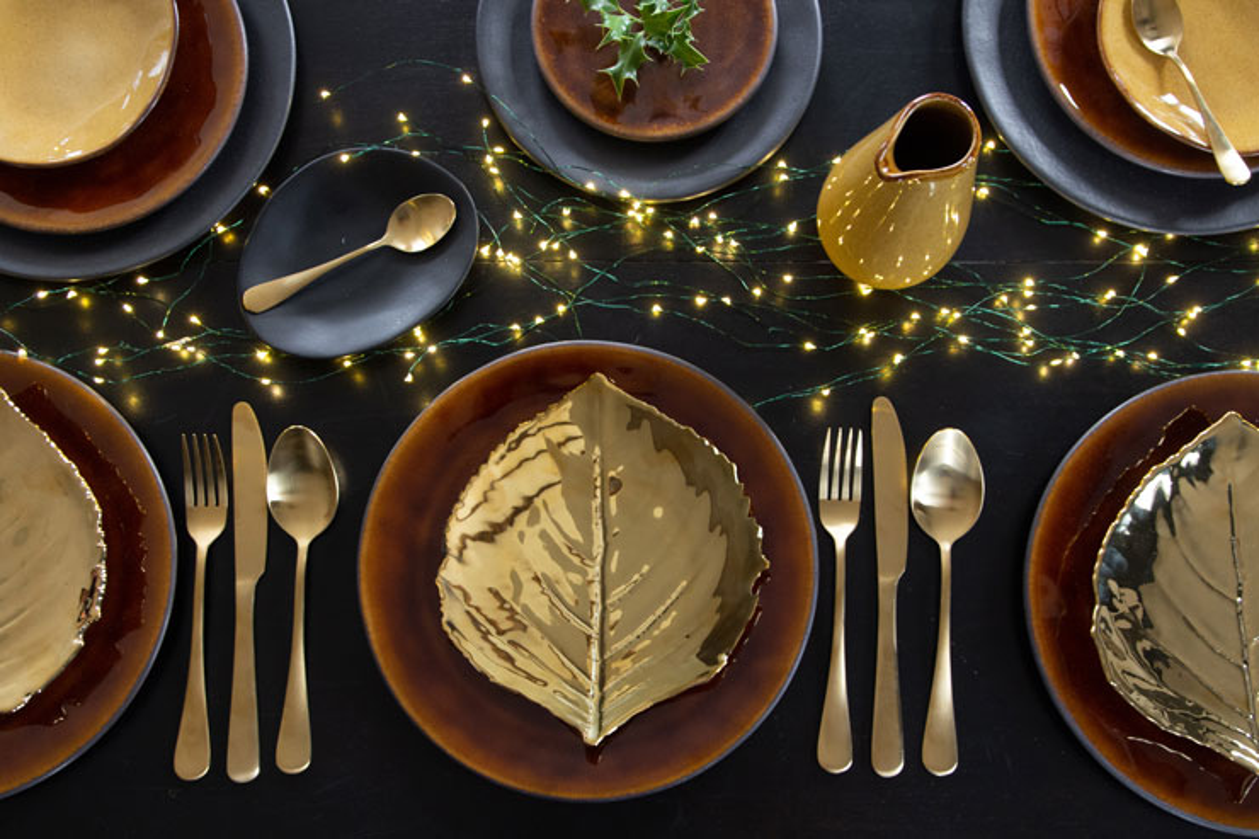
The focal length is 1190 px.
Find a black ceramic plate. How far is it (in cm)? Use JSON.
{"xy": [349, 225], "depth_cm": 74.0}
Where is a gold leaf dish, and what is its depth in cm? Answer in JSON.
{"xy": [601, 559], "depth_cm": 68.6}
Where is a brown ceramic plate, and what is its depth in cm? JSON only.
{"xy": [506, 713], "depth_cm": 69.6}
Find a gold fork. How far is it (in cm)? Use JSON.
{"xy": [203, 533], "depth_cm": 72.1}
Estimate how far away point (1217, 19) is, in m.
0.729
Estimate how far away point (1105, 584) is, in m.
0.682
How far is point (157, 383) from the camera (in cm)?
74.5
